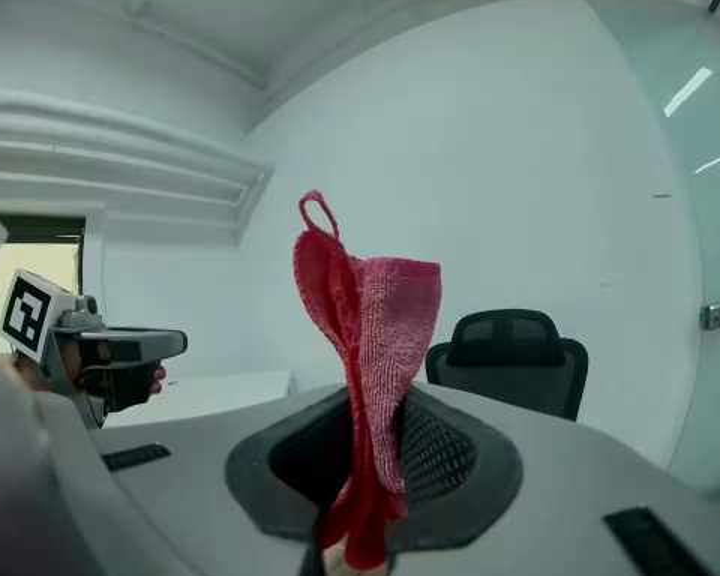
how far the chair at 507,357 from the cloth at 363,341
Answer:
Straight line: 69.6 cm.
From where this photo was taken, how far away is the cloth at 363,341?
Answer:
9.6 cm or so.
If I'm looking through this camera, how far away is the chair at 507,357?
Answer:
Depth: 59.6 cm.
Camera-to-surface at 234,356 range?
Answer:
It's 155.7 cm away.
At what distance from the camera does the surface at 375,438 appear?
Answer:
9.2 cm, roughly.
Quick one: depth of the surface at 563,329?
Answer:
Estimated at 58.0 cm.
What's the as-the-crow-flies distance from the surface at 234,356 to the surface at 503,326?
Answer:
My estimate is 169.5 cm.
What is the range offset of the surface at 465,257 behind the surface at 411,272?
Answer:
Estimated 65.9 cm.
